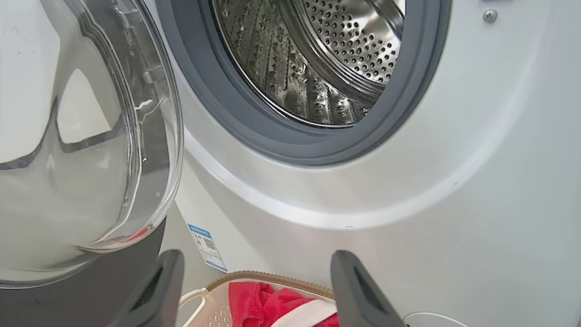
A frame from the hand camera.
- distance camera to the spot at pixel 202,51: 50.0 centimeters
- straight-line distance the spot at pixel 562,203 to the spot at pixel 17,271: 42.1 centimeters
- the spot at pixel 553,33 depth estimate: 25.2 centimeters
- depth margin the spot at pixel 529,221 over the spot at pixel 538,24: 5.8 centimeters
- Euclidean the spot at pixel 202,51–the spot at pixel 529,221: 41.1 centimeters
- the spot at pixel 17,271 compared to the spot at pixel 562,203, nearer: the spot at pixel 17,271
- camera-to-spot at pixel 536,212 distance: 31.3 centimeters
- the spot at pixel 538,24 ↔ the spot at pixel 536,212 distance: 14.2 centimeters
